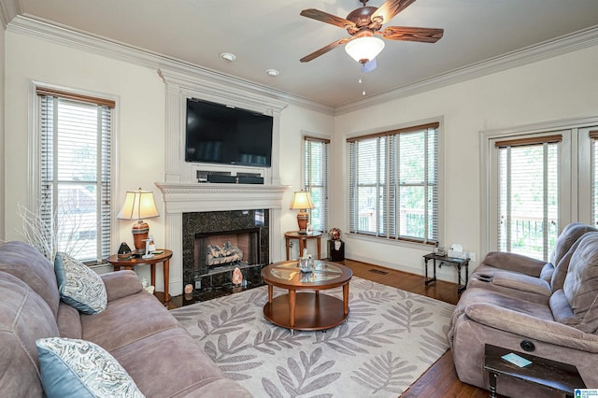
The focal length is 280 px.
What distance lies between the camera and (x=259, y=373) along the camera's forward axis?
2.09m

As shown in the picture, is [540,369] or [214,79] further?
[214,79]

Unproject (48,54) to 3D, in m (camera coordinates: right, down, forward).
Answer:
(-2.56, -1.47, 2.89)

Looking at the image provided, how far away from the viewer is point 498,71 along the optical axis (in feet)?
12.0

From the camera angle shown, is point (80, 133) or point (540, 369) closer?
point (540, 369)

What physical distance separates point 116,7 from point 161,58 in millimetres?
905

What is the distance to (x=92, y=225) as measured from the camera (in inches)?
124

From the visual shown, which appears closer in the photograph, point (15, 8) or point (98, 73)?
point (15, 8)

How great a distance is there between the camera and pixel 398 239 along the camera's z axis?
187 inches

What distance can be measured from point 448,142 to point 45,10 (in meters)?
4.90

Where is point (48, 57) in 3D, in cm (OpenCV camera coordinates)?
(-256, -145, 289)

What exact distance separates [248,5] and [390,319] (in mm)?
3359

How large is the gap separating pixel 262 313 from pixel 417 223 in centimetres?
288

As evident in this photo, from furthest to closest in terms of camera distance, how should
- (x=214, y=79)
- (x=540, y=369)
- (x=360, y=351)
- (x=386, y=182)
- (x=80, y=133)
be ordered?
1. (x=386, y=182)
2. (x=214, y=79)
3. (x=80, y=133)
4. (x=360, y=351)
5. (x=540, y=369)

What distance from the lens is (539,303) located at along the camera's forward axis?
2.29 m

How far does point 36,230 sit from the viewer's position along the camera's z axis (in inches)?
108

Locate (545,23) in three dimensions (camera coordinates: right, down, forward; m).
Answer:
(2.48, -1.77, 2.85)

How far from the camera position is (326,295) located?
3.37 m

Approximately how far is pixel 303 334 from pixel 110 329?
5.10 ft

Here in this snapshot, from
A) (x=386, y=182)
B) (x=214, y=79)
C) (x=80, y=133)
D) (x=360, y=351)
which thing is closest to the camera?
(x=360, y=351)

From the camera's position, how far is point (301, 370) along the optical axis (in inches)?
83.7

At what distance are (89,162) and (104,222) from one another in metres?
0.70

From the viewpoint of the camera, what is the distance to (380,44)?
2.23 metres
